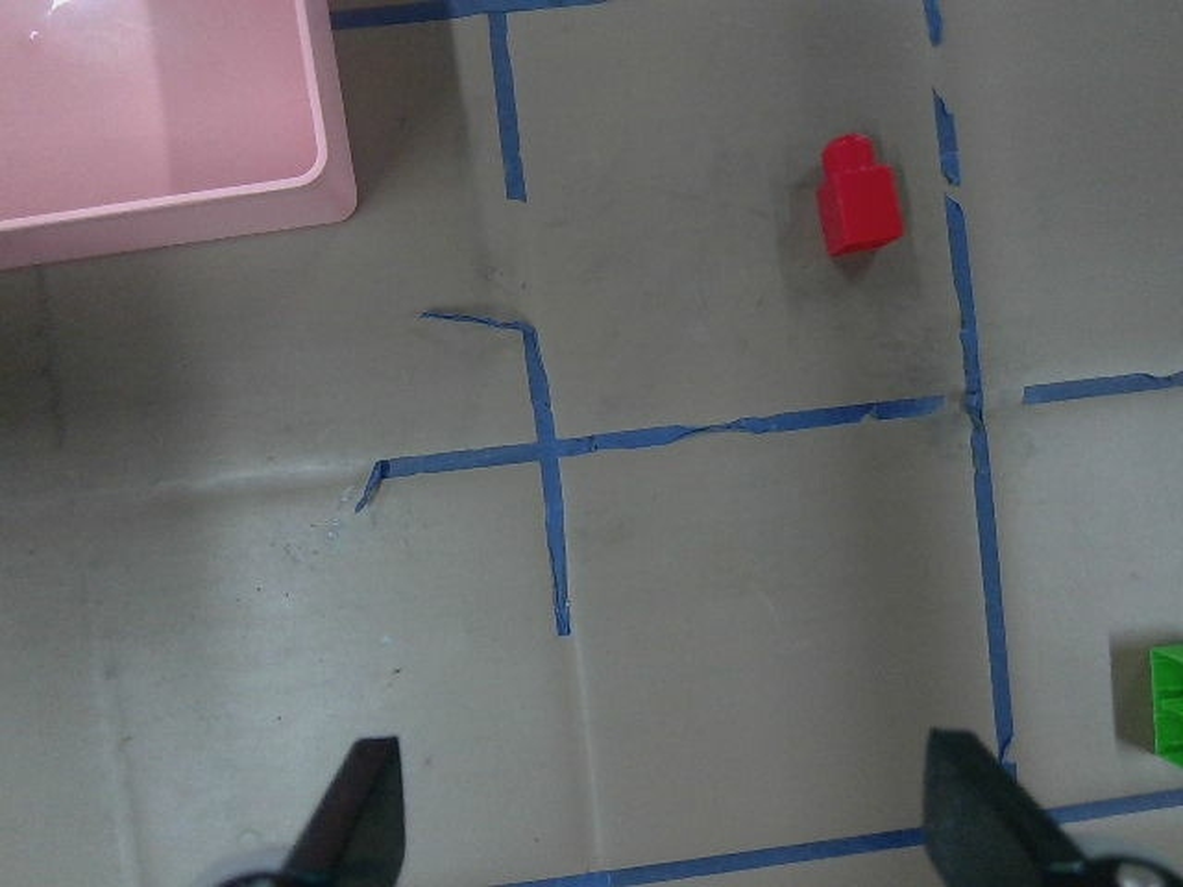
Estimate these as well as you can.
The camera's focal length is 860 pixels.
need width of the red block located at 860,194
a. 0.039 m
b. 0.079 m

a

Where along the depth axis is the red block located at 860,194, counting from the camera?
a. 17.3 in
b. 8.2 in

a

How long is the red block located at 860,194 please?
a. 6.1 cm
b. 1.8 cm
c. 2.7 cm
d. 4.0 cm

a

